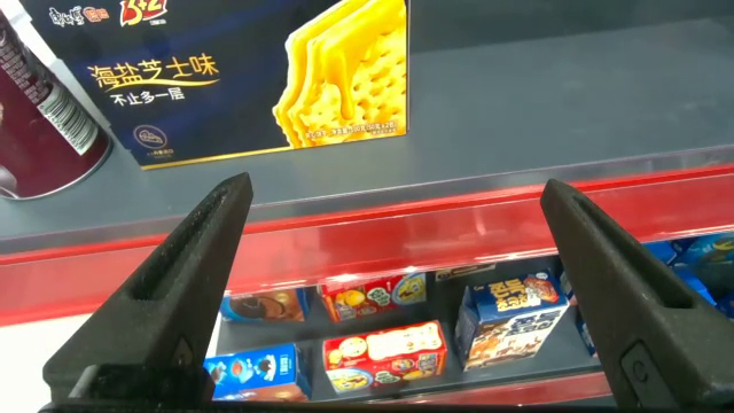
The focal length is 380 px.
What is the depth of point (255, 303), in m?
0.524
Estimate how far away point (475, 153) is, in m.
0.210
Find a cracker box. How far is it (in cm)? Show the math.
Position in the image: (375, 359)
Opposite edges: (326, 367), (445, 346)
Size in pixels = sqrt((445 - 326)**2 + (367 - 346)**2) = 121 px
Physical size ~ 14.3 cm
Distance = focal length * physical size / size in pixels = 380 * 14.3 / 121 = 44.9 cm
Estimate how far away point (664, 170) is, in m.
0.207
